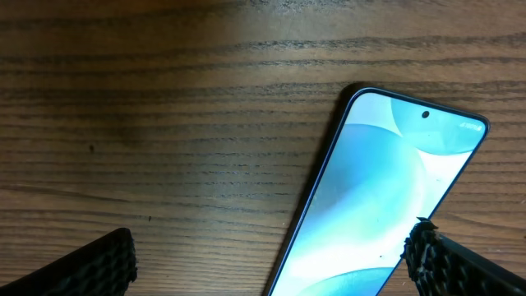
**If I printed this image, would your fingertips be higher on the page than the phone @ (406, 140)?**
No.

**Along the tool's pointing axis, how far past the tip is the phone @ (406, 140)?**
1.7 in along the approach axis.

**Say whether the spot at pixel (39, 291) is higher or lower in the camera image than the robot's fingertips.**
In the camera image, the spot at pixel (39, 291) appears lower than the robot's fingertips.

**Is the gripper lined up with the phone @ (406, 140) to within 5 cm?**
No

